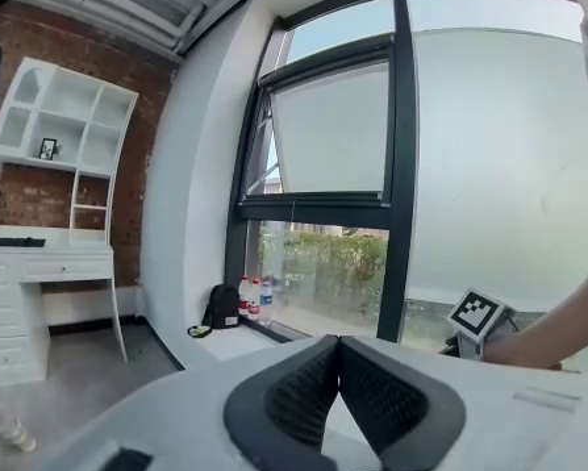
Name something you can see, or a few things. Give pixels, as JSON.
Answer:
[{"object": "brick wall", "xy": [136, 196]}, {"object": "very big window", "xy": [337, 169]}]

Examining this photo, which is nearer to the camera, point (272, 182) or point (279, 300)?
point (279, 300)

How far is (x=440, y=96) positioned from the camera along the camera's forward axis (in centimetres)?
57.9

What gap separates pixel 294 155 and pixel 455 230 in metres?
0.91

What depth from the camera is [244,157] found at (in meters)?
1.13

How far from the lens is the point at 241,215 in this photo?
45.17 inches

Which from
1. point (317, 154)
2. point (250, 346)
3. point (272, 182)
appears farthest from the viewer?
point (272, 182)

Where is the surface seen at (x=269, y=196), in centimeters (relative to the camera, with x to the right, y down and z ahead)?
(-12.8, -19.4, 99.8)

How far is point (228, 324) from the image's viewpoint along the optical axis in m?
1.05

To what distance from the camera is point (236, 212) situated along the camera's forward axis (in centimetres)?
114.8

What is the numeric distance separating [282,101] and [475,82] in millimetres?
1082

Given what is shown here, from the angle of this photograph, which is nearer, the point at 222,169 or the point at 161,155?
the point at 222,169

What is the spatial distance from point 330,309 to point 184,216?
844 mm

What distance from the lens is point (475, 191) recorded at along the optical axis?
1.678 ft

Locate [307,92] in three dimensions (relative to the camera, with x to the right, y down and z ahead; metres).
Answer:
(0.047, -0.855, 1.045)

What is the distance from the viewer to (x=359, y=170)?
85.2 centimetres

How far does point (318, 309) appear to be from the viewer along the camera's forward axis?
0.92 metres

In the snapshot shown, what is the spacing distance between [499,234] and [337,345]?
2.501ft
